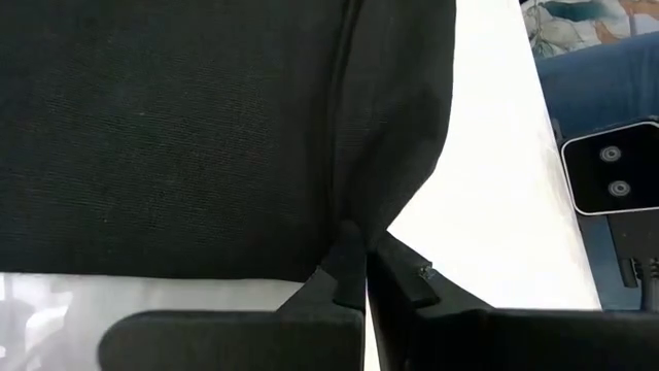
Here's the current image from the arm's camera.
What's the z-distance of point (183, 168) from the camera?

9.7cm

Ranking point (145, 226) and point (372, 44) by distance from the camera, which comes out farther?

point (372, 44)

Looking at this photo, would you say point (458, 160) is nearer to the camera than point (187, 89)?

nope

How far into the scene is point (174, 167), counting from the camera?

9.5cm

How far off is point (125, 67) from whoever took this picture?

9.4cm

